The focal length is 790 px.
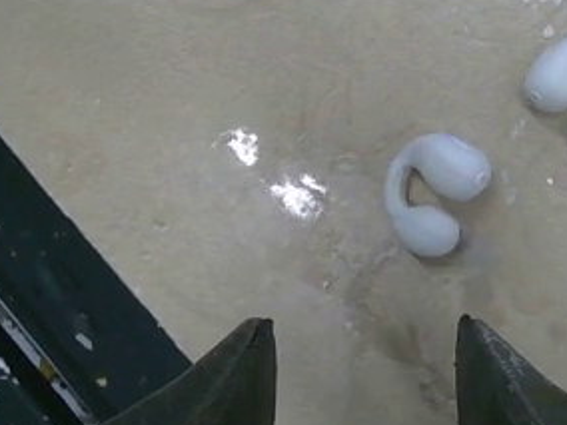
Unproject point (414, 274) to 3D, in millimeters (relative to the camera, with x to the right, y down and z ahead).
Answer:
(31, 15, 186)

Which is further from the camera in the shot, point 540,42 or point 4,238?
point 4,238

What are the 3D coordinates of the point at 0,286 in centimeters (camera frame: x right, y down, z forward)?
(-7.7, 2.0, 22.4)

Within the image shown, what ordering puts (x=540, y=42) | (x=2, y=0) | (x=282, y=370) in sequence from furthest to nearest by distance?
(x=2, y=0) → (x=282, y=370) → (x=540, y=42)

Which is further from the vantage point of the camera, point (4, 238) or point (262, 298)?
point (4, 238)

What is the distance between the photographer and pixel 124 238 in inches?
8.31

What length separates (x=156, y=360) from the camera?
0.209 metres

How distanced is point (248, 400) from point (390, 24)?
10.9 centimetres

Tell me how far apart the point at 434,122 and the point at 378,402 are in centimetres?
6.9

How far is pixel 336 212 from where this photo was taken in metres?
0.192

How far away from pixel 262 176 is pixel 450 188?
0.049 meters

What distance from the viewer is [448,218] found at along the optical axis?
176 millimetres

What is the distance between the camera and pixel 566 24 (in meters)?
0.174

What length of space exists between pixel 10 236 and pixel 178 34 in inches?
2.86

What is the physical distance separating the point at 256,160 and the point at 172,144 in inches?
0.91

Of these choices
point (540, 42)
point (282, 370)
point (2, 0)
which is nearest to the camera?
point (540, 42)

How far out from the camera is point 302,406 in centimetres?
19.6

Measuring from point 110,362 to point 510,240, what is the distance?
11.0 cm

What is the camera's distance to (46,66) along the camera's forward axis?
8.57 inches

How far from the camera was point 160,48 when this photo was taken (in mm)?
207

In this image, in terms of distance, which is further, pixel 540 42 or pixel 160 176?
pixel 160 176

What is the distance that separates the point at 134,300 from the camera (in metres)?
0.212

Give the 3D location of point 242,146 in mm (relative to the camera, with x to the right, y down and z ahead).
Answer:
(-10, -16, 200)
